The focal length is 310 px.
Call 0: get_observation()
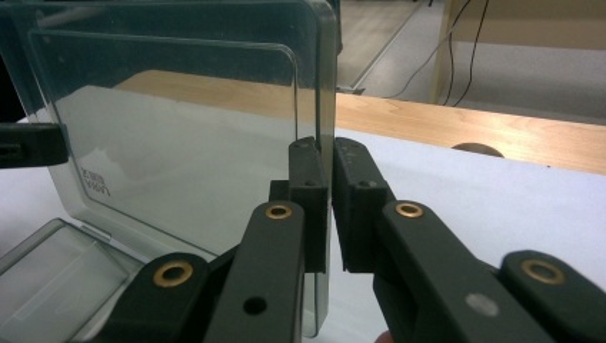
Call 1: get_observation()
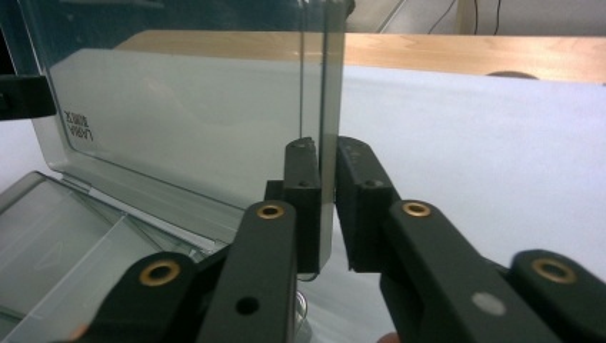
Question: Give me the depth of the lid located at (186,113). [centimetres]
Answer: Around 16 cm.

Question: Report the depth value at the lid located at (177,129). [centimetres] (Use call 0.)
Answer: Around 17 cm.

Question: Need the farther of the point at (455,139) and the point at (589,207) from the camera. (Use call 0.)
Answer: The point at (455,139).

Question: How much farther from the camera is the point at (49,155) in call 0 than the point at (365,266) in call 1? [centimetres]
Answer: 11 cm.

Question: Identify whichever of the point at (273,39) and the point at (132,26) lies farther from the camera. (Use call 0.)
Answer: The point at (132,26).

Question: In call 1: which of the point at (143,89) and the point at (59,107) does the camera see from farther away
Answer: The point at (59,107).

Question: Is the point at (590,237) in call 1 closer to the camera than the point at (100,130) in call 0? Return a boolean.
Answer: True

